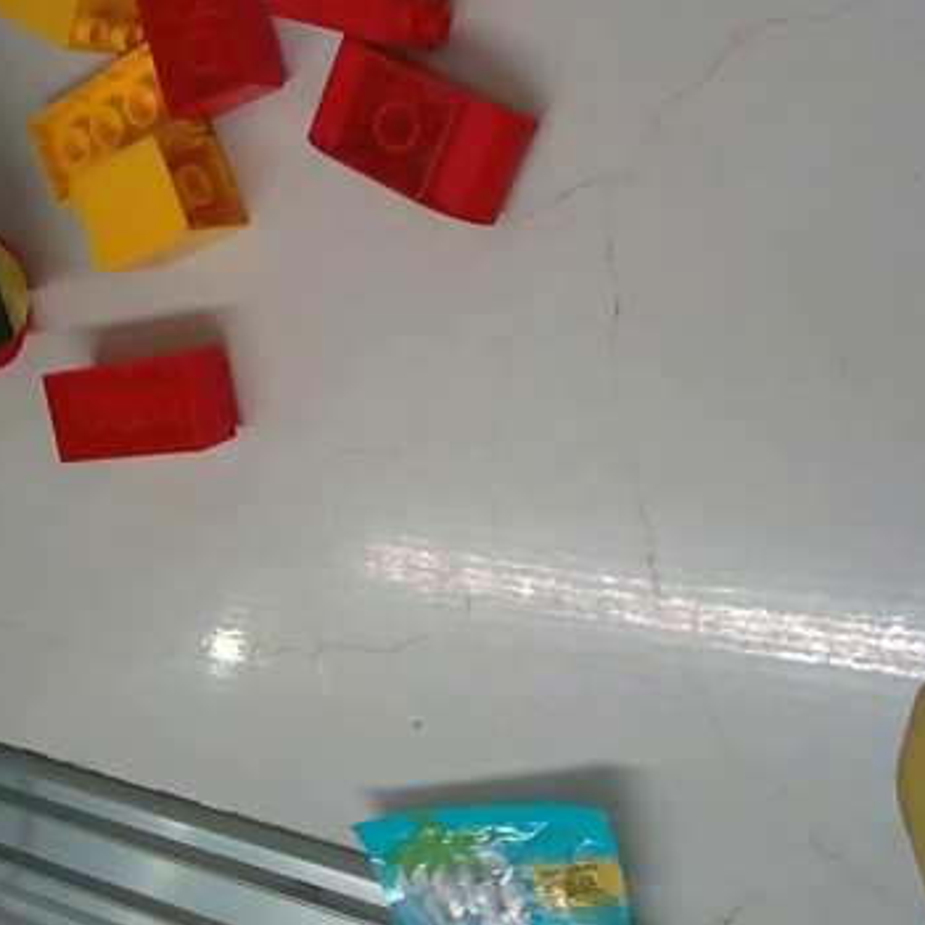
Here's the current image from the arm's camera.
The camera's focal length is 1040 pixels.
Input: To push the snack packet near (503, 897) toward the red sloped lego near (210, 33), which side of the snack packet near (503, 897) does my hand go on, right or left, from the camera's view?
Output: right
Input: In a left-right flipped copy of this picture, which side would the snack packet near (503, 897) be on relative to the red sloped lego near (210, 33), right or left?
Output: left
